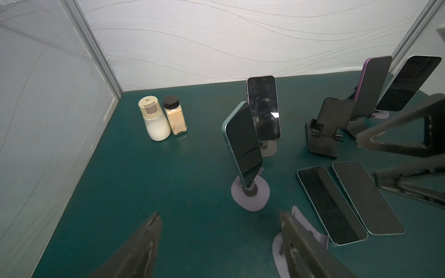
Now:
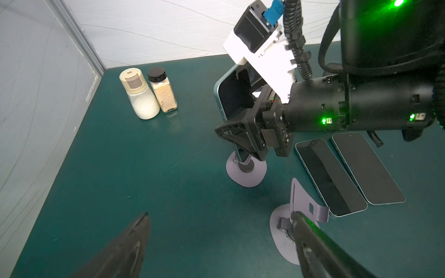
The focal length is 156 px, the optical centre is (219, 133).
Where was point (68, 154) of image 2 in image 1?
[86, 171]
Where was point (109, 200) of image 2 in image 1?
[120, 218]
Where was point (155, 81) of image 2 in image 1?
[169, 108]
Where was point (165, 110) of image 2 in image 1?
[175, 132]
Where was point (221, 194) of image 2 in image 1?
[226, 216]
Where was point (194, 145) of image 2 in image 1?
[201, 167]
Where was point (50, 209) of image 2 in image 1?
[66, 224]
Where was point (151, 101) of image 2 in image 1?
[164, 125]
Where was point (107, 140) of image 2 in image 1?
[121, 159]
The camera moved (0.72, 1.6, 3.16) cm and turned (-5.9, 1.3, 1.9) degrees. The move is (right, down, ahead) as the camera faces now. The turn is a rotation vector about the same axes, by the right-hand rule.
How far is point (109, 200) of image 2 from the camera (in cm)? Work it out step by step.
In image 1: (120, 218)
Lens distortion: small, but non-square pixels can throw off triangulation
Estimated depth: about 30.6 cm
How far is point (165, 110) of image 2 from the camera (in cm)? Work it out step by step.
In image 1: (175, 132)
Lens distortion: small
Corrected for the turn = (175, 132) rotated by (5.9, -1.3, -1.9) degrees = (171, 117)
Parallax in y = 117 - 110 = 7 px, too small to triangulate
Estimated depth: about 42.8 cm
